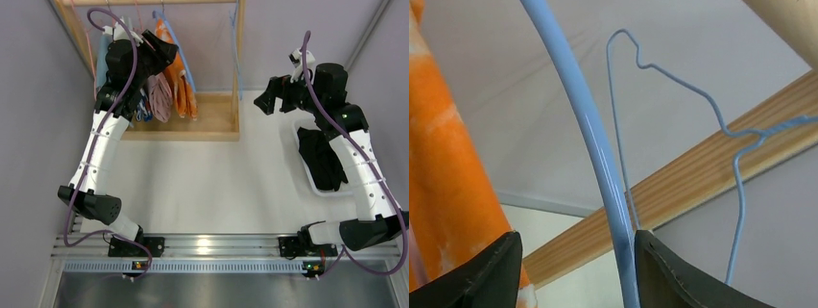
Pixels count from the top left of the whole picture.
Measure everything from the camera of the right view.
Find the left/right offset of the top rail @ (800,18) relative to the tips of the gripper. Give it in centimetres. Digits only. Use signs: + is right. 11.1
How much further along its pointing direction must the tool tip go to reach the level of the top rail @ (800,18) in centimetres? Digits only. 10.5
